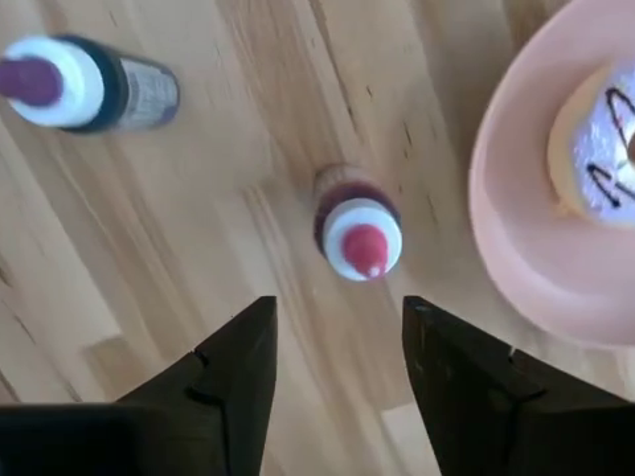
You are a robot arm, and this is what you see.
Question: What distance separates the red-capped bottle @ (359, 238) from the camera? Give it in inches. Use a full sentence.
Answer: The red-capped bottle @ (359, 238) lies at roughly 5.7 inches from the camera.

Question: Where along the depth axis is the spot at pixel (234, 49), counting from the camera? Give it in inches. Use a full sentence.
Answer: The range from the camera to the spot at pixel (234, 49) is 8.6 inches.

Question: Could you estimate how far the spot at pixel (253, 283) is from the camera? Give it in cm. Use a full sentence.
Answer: The camera is separated from the spot at pixel (253, 283) by 25.4 centimeters.

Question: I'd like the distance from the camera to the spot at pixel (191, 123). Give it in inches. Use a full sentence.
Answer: From the lens, the spot at pixel (191, 123) is about 8.9 inches away.

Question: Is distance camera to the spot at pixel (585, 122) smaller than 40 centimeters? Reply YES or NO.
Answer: YES.

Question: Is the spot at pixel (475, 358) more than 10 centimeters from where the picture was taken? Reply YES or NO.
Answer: NO.

